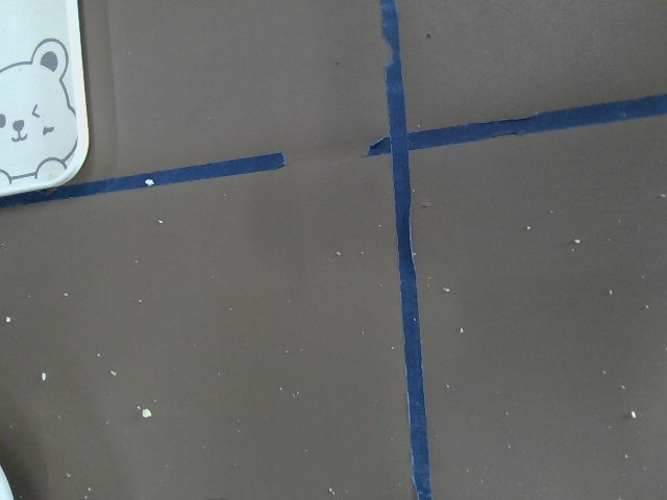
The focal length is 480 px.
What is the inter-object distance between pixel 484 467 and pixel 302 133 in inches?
8.60

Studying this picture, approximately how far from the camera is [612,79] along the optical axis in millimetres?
242

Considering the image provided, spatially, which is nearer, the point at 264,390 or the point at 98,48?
the point at 264,390

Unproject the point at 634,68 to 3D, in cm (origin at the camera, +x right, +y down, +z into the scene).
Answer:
(14.9, -9.0, 23.9)

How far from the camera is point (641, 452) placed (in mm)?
241

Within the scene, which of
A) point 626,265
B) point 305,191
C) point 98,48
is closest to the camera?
point 626,265

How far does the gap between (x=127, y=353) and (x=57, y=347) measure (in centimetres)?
6.5

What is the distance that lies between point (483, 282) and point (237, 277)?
0.152m

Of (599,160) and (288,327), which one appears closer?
(599,160)

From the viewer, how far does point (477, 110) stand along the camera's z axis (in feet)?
0.863

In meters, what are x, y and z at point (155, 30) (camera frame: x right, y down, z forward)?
(-0.122, -0.149, 0.329)

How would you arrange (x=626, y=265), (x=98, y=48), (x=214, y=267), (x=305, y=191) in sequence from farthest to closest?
(x=98, y=48)
(x=214, y=267)
(x=305, y=191)
(x=626, y=265)

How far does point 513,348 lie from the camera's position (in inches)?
10.22

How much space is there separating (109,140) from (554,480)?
1.156ft

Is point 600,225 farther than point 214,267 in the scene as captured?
No

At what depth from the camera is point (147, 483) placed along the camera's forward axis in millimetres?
337

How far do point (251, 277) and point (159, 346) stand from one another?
8.6 cm

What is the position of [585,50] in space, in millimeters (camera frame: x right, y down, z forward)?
(128, -101, 246)

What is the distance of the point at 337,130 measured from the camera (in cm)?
28.9

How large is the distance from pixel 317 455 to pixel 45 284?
9.49 inches

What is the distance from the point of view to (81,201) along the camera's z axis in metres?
0.352

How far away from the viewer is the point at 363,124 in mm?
284

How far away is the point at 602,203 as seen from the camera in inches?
9.63
